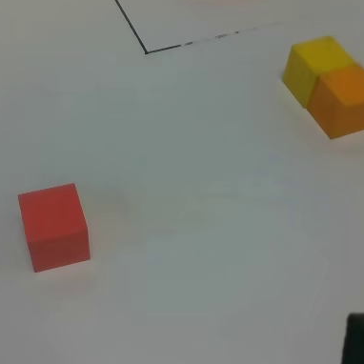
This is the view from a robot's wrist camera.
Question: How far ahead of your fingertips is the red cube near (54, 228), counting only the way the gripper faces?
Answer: ~9.4 inches

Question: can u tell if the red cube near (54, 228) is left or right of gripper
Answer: left

